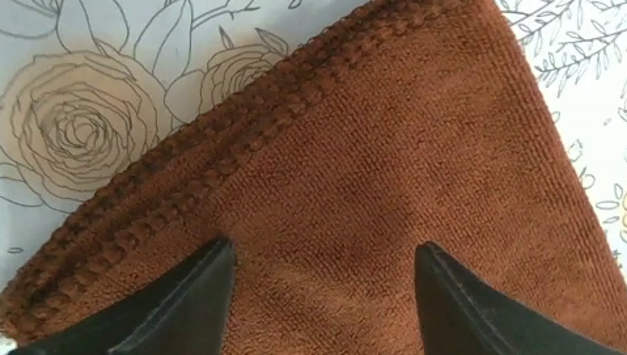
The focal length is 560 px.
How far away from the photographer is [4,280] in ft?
0.480

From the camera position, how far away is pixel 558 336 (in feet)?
0.276

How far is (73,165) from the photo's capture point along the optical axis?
0.140 m

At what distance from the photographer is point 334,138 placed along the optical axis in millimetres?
147

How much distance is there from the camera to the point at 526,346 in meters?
0.079

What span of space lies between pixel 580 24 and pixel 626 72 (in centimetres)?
2.6

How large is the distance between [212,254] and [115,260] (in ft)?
0.093

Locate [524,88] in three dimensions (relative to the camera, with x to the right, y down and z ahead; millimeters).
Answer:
(58, -25, 154)

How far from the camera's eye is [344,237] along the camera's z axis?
159mm

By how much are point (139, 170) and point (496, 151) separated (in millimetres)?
99

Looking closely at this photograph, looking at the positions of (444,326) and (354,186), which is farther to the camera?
(354,186)

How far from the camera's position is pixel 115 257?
143 millimetres

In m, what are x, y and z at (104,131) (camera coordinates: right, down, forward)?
(-0.051, -0.011, 0.139)

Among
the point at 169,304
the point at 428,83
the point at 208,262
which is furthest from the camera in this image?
the point at 428,83

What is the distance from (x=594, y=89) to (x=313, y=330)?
0.115 meters

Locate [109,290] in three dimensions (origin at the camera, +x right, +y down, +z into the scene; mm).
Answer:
(-52, 29, 146)

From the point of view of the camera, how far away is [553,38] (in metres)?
0.162

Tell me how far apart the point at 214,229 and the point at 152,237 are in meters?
0.015

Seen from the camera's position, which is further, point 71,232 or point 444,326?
point 71,232

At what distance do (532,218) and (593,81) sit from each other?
4.6 centimetres

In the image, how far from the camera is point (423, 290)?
135mm

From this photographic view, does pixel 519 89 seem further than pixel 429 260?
Yes

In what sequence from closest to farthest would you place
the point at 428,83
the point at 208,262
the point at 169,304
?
the point at 169,304
the point at 208,262
the point at 428,83
